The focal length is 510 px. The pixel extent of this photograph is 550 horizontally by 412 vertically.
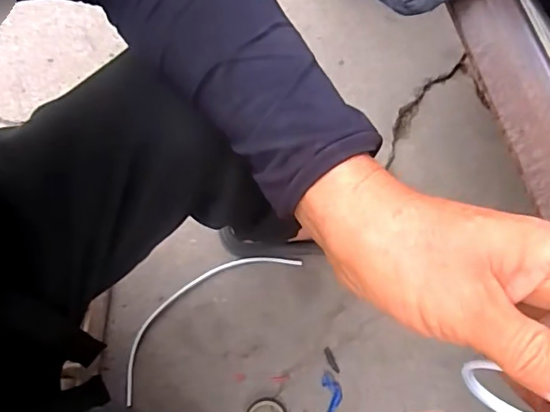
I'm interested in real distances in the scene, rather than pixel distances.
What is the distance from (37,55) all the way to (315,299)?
2.004 ft

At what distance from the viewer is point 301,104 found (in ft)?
0.799

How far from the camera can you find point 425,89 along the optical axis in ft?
2.914

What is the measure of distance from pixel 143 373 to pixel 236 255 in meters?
0.216

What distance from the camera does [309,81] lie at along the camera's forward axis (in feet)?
0.831

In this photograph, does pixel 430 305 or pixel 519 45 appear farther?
pixel 519 45

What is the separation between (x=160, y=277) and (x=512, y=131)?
0.576 m

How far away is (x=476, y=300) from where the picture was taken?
0.188 metres

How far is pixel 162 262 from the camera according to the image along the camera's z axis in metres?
0.802

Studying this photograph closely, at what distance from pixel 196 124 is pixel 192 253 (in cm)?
51.0

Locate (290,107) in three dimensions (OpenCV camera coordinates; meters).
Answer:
(0.008, -0.047, 0.243)

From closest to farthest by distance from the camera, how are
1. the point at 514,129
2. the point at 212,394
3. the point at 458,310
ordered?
1. the point at 458,310
2. the point at 514,129
3. the point at 212,394

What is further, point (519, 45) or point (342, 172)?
point (519, 45)

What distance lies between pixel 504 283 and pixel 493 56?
0.795 ft

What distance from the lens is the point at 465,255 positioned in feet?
0.633

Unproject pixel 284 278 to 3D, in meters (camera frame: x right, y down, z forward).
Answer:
(0.015, 0.112, 0.790)

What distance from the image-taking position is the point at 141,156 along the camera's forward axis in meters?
0.353

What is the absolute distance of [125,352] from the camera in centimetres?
76.9

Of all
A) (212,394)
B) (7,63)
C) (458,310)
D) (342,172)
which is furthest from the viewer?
(7,63)

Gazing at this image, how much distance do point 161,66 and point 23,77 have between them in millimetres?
695

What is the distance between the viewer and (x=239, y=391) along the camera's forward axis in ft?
2.456

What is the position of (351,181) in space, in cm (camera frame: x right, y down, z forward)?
(3.4, -1.1, 22.5)

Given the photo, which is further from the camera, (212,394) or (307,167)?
(212,394)
